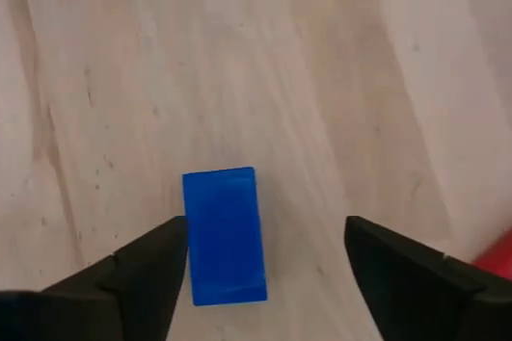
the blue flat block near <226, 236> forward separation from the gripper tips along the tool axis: 24 mm
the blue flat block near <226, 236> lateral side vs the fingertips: Left
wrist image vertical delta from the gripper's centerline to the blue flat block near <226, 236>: Down 18 mm
